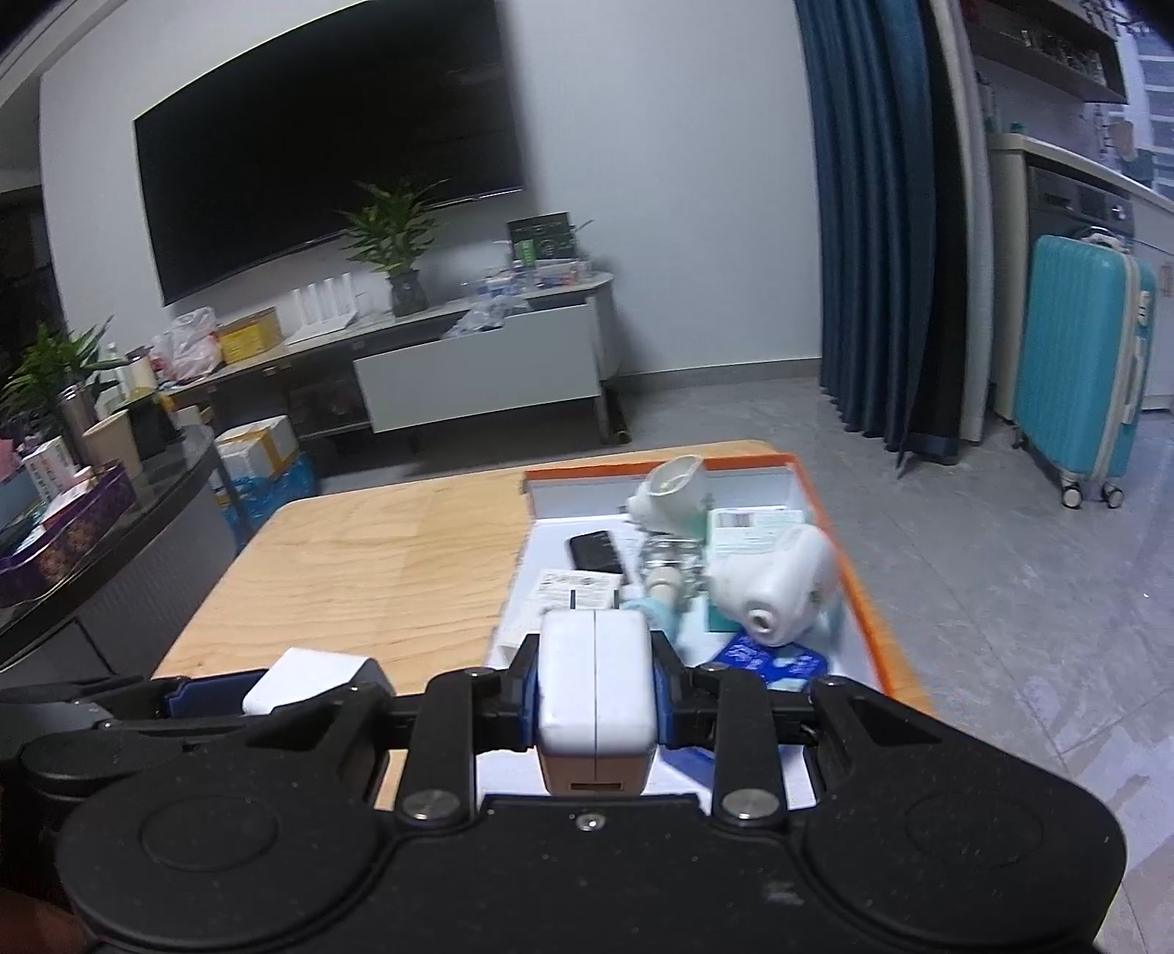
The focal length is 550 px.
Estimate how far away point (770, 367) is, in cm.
176.2
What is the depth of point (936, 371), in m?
1.084
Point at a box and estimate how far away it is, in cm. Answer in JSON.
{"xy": [250, 336], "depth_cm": 143.3}
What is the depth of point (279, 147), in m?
1.222
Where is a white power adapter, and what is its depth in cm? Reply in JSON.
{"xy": [596, 690], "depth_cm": 10.6}
